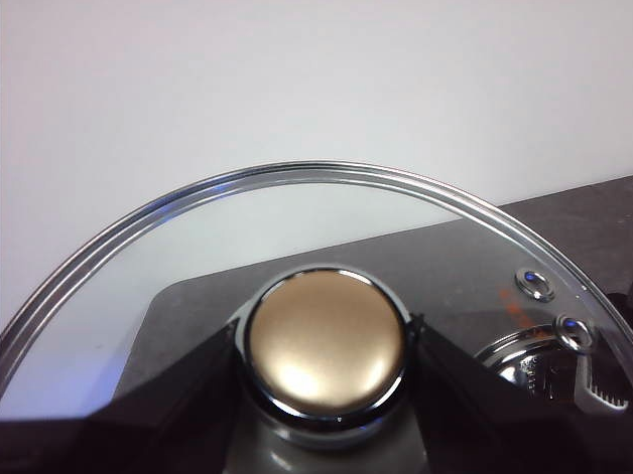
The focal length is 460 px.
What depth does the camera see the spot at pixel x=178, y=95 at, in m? 0.697 m.
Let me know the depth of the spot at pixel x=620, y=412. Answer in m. 0.180 m.
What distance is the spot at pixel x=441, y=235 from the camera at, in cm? 84.7 cm.
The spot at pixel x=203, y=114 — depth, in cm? 71.5 cm.
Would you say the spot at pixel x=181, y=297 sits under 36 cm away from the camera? No.
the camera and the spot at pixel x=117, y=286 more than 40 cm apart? Yes.
